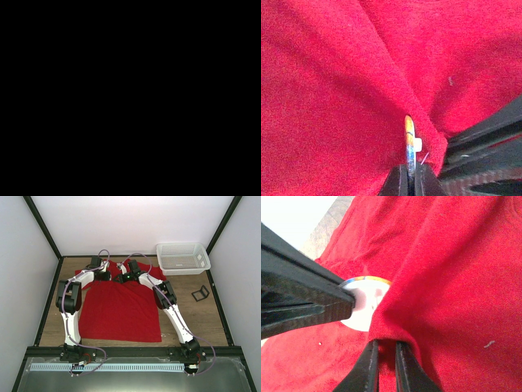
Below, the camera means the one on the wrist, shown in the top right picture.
### the depth at the brooch near (410, 142)? [mm] Answer in JSON.
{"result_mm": 93}

### Pixel (366, 68) further away than pixel (458, 85)? Answer in JSON.
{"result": false}

### If I drew a straight line from the brooch near (410, 142) to pixel (366, 68), how long would it be? [mm] Answer in JSON.
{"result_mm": 54}

### Camera distance of pixel (461, 38)? [mm] Answer in JSON.
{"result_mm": 155}

### please estimate depth for pixel (463, 56)
[mm] Answer in JSON.
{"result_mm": 155}

### Next, the distance between pixel (439, 55) and pixel (463, 56). [mm] Answer in JSON.
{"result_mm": 17}

